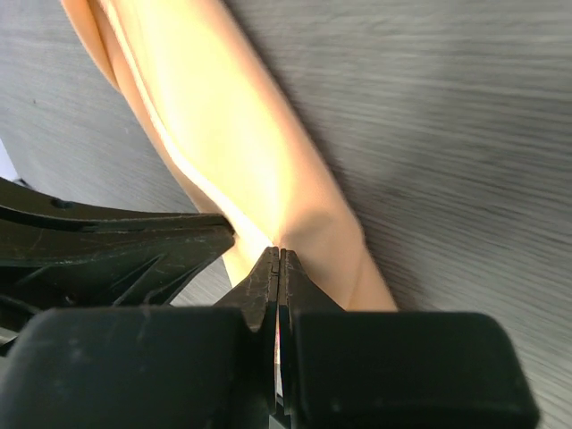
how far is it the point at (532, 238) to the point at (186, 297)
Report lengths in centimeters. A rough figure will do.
27 cm
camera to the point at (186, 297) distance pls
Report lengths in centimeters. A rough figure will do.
31 cm
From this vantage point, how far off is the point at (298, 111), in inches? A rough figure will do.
5 in
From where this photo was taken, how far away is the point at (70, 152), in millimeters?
352 mm
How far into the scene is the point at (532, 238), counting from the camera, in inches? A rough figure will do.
4 in
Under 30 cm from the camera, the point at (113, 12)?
yes
